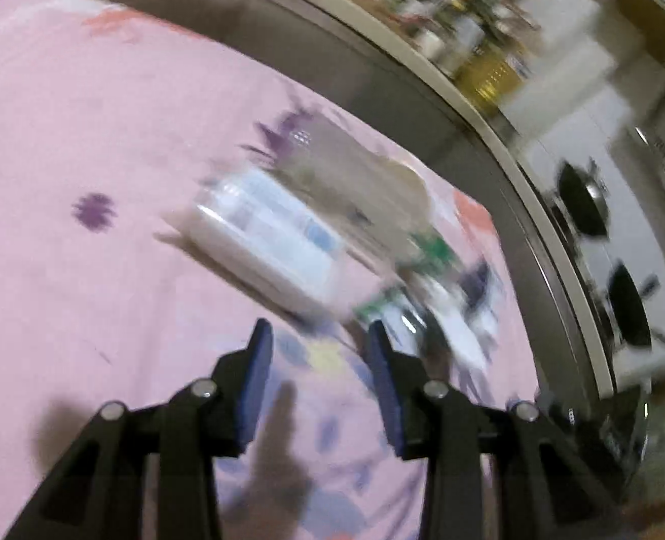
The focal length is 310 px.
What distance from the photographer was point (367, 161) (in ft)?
0.719

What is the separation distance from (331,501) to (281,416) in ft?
0.211

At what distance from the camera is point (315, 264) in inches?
6.99

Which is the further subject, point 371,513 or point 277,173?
point 277,173

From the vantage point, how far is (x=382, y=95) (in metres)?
0.661

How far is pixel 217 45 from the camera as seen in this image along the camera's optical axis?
10.86 inches

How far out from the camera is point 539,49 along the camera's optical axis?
811 millimetres

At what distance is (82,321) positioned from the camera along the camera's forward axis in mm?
109

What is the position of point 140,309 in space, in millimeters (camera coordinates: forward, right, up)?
(131, -93, -20)

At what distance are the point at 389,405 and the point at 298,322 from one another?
113 millimetres

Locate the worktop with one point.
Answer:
(60,139)

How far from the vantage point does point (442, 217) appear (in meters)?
0.423

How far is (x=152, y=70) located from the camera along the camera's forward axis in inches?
7.69

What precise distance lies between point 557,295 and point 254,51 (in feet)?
2.892

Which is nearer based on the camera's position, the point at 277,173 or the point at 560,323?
the point at 277,173

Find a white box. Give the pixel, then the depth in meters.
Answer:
(272, 240), 0.166 meters

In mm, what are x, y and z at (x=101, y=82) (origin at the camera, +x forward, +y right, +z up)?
(156, -174, 140)

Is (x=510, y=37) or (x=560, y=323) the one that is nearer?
(x=560, y=323)

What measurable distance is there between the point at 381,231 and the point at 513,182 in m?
0.722
